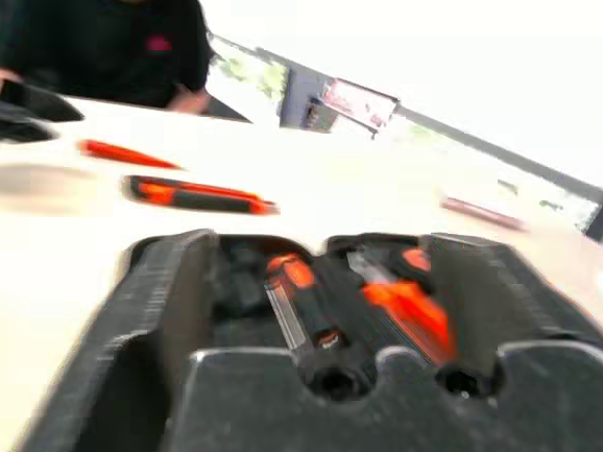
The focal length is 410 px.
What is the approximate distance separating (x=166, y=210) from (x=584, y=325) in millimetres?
387

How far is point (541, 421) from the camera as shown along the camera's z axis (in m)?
0.049

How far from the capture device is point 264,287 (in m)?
0.289

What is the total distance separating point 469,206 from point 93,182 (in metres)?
0.519

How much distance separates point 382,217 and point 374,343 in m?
0.301

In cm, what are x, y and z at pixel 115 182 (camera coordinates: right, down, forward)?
(-19.9, -4.7, 43.4)

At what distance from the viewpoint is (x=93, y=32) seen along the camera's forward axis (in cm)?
93.8

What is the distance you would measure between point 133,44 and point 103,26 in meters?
0.071

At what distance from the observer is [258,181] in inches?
21.20

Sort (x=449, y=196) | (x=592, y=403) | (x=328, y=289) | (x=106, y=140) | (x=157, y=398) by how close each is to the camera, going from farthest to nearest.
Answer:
(x=449, y=196) > (x=106, y=140) > (x=328, y=289) > (x=157, y=398) > (x=592, y=403)

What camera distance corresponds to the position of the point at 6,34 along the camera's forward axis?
0.884 m

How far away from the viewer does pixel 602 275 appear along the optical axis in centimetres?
54.7

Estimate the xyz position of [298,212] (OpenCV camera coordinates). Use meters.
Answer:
(-0.003, -0.016, 0.485)

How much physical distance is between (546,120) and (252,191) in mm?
656

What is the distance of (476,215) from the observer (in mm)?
629

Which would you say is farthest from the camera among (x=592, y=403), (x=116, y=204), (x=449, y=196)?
(x=449, y=196)

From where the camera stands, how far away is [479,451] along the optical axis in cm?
4.5

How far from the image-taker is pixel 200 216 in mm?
414

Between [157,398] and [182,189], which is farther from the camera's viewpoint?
[182,189]

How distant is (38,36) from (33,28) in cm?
1.5

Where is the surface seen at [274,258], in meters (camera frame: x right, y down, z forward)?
(-0.021, 0.025, 0.324)

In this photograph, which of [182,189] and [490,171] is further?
[490,171]

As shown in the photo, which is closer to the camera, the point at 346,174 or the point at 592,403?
the point at 592,403
